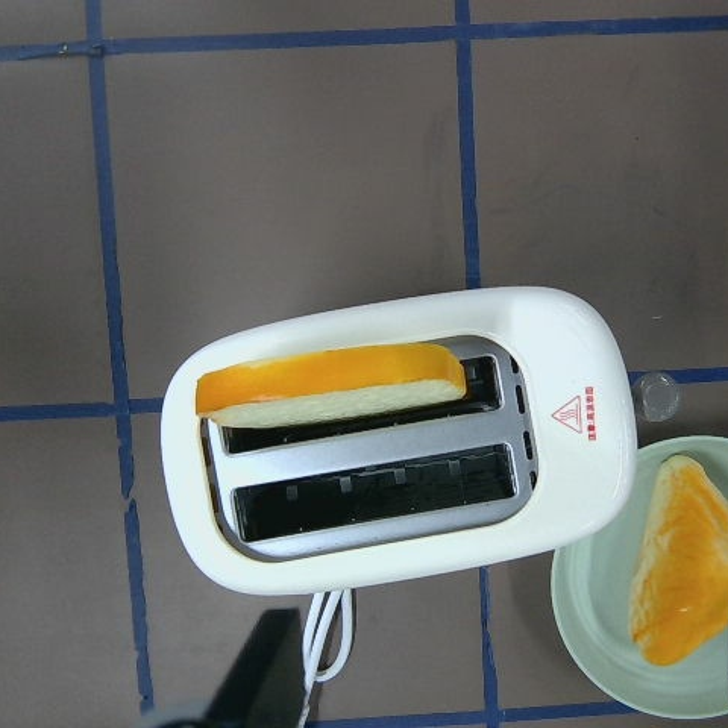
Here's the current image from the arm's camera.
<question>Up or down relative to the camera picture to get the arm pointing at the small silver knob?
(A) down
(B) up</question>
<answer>B</answer>
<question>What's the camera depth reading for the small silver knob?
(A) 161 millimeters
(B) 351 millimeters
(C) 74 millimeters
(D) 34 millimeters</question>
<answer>B</answer>
